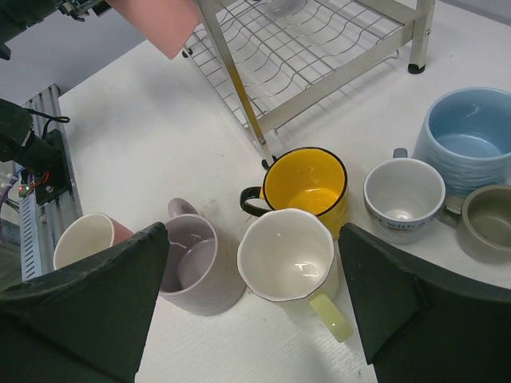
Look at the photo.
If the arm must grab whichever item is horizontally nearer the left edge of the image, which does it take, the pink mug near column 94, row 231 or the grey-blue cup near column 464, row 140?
the pink mug

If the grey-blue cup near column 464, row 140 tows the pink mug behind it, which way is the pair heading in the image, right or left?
right

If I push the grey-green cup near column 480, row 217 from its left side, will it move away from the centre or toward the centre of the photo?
away from the centre

